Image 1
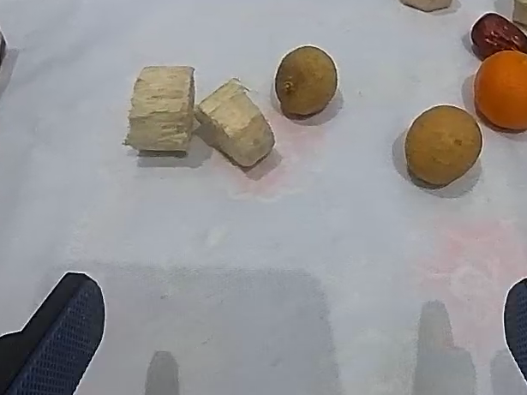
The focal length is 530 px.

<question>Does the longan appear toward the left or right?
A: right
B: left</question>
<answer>A</answer>
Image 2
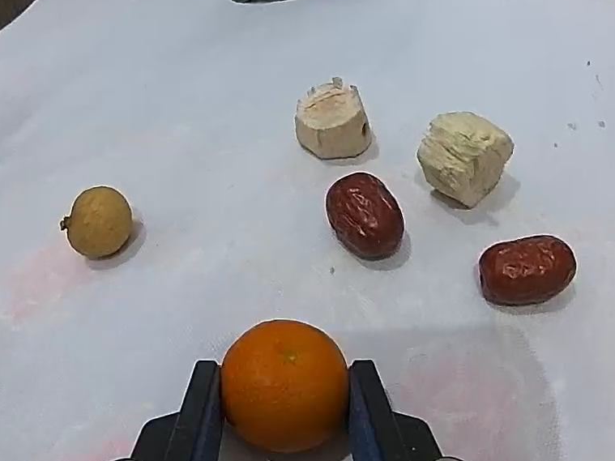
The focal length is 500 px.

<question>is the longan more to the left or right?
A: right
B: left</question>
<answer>B</answer>
